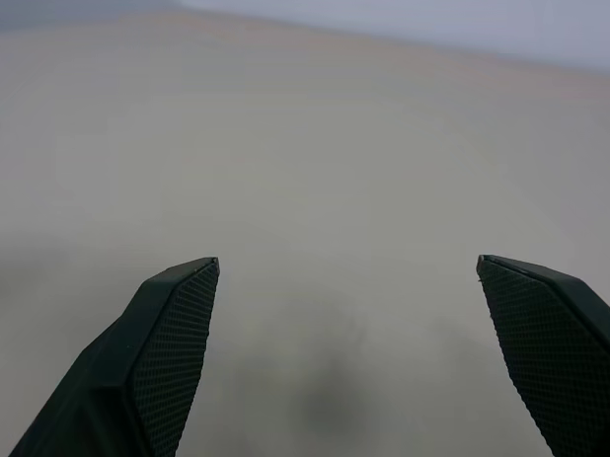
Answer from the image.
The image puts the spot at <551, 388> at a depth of 72 mm.
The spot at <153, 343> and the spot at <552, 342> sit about 72 mm from each other.
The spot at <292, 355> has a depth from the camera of 134 mm.
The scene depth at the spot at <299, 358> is 134 mm.
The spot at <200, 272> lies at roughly 89 mm from the camera.
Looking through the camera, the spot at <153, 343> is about 64 mm away.
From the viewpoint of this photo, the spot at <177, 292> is 75 mm away.
